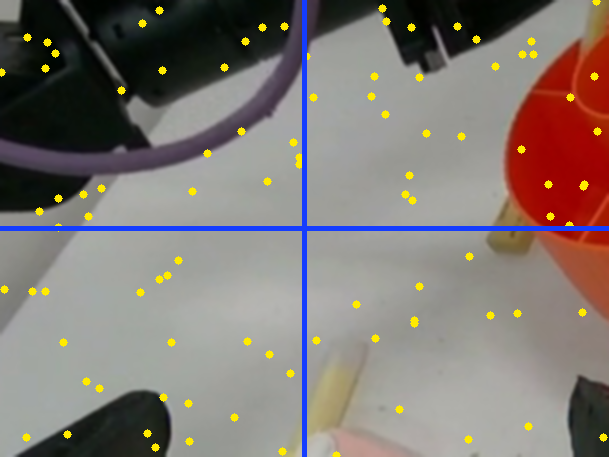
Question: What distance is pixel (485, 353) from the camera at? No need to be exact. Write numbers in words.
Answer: Four hundred forty-four millimetres

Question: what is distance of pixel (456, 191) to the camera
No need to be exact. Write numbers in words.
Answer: Five hundred forty millimetres

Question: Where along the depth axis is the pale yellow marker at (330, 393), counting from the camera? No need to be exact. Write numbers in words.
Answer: Four hundred eighty-one millimetres

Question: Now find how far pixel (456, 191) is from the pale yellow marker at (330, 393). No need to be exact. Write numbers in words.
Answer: One hundred fifty-one millimetres

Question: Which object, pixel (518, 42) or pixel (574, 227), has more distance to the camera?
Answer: Pixel (518, 42)

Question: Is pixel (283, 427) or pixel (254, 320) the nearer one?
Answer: Pixel (283, 427)

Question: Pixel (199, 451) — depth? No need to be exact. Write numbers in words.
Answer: Five hundred thirty-four millimetres

